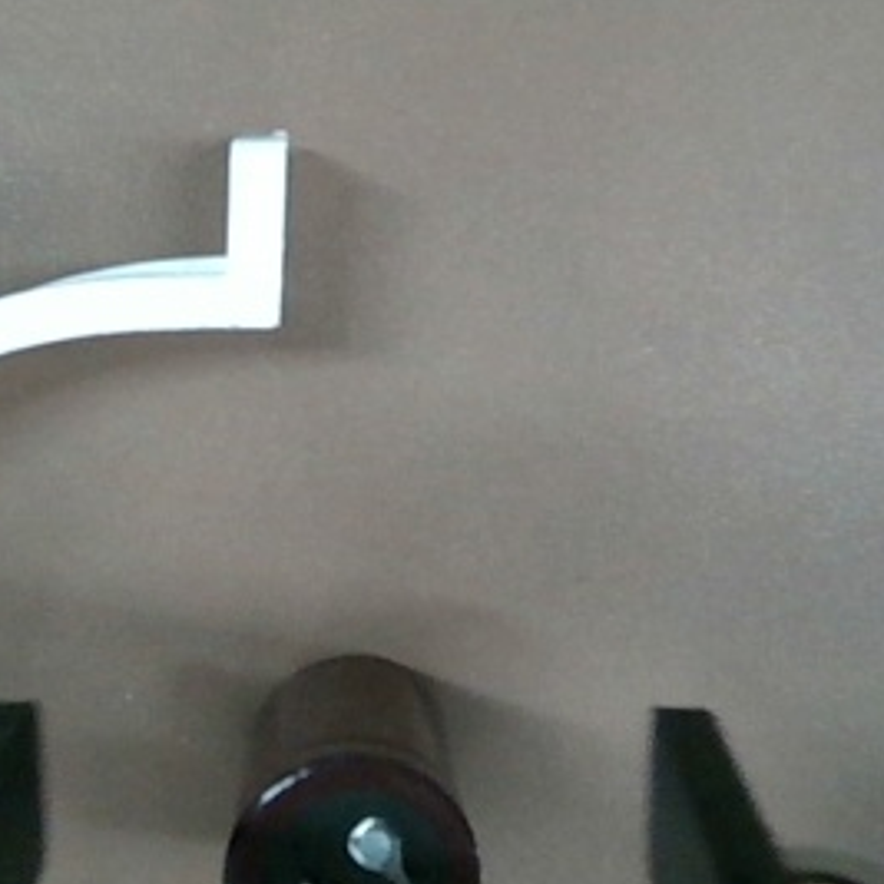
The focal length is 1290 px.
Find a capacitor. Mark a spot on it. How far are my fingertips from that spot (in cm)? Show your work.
Where the fingertips would meet: pixel (343, 800), depth ≈ 16.4 cm
Capacitor: pixel (352, 865), depth ≈ 14.8 cm
Ahead = object depth - fingertip depth = 14.8 - 16.4 = -1.6 cm
Right of the fingertips ≈ 0.2 cm
Down from the fingertips ≈ 0.1 cm
Distance = √(ahead² + right² + down²) = √((-1.6)² + 0.2² + 0.1²) = 1.6 cm
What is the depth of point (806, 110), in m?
0.198
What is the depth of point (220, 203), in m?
0.192
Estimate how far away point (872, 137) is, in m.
0.198
